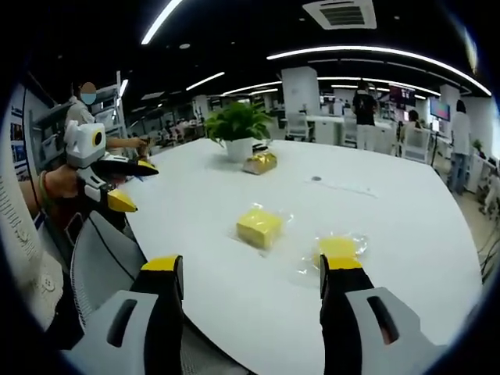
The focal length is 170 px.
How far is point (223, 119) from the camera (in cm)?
77.9
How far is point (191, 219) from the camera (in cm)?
46.7
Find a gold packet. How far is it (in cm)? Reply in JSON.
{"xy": [262, 162], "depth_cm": 70.3}
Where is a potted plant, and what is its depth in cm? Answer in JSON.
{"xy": [240, 123], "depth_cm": 77.8}
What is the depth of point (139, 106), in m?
4.21
